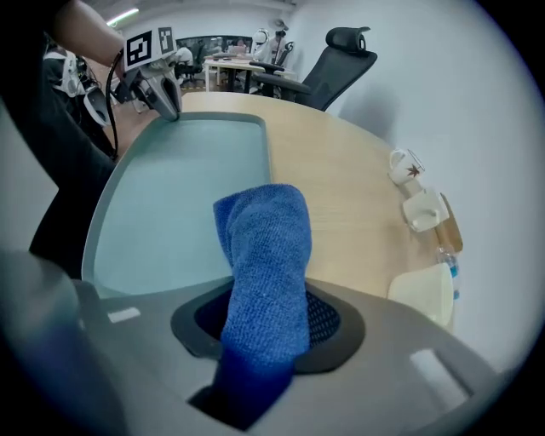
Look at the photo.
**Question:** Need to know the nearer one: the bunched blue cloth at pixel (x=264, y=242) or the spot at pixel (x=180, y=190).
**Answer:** the bunched blue cloth at pixel (x=264, y=242)

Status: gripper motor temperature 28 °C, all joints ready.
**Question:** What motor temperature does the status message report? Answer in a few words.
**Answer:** 28 °C

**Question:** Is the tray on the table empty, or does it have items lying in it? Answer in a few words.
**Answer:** It is empty

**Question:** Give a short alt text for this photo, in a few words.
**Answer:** Gripper holding a blue cloth at a table

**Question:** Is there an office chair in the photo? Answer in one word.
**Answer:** Yes

